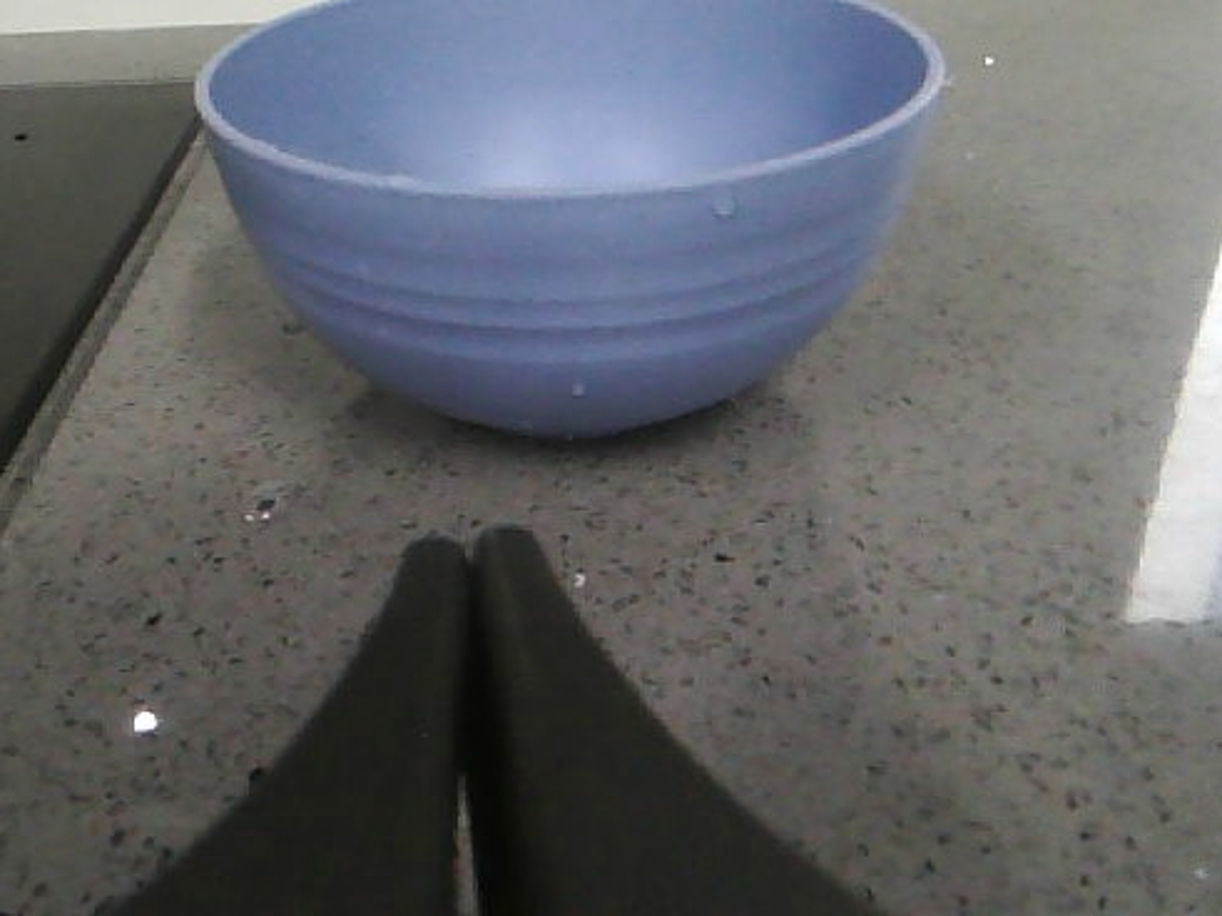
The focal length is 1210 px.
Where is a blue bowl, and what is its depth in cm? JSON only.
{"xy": [566, 195], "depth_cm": 18.6}
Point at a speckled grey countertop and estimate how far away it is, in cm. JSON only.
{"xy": [922, 566], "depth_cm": 21.8}
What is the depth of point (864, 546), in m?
0.22
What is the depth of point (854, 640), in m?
0.20
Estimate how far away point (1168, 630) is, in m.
0.20
